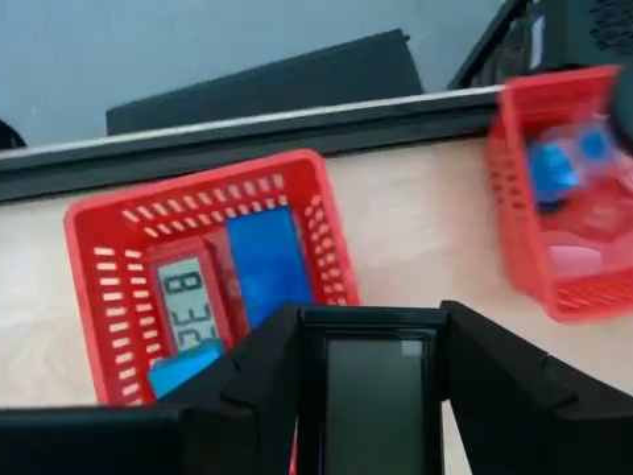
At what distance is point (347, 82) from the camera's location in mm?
619

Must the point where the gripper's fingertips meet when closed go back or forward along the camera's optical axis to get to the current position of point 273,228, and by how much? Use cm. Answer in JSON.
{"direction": "forward", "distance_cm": 10.9}

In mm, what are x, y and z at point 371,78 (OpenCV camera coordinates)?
(80, -231, 620)

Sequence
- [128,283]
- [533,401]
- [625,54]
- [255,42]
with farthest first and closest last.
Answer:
[255,42]
[625,54]
[128,283]
[533,401]

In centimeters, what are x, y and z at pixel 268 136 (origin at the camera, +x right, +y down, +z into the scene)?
(-2.5, -5.4, 22.9)

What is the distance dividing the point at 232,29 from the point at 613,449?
1261 mm

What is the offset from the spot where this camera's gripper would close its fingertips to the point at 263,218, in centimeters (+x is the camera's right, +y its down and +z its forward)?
(-4.0, -3.0, 11.0)

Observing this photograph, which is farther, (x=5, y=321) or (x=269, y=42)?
(x=269, y=42)

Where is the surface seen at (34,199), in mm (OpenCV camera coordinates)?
(-155, -21, 239)

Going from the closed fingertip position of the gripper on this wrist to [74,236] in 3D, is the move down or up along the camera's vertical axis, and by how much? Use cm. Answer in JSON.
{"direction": "up", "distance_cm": 2.0}

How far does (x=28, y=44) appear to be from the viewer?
3.668ft

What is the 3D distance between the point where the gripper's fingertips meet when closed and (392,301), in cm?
12.9

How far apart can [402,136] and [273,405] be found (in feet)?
0.625

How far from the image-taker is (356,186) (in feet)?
0.794

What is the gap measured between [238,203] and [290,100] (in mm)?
438

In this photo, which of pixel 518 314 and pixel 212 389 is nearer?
pixel 212 389

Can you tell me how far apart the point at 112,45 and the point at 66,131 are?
254 mm

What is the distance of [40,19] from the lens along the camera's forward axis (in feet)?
3.698

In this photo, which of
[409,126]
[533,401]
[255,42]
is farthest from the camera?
[255,42]

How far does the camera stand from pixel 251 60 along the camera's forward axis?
1131 millimetres

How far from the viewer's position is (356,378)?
94mm

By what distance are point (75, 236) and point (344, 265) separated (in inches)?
4.48

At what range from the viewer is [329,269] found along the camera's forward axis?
203 millimetres

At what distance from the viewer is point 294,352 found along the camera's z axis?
8.5cm

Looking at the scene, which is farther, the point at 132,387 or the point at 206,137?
the point at 206,137

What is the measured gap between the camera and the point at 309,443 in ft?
0.300

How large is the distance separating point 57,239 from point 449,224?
21.7 centimetres
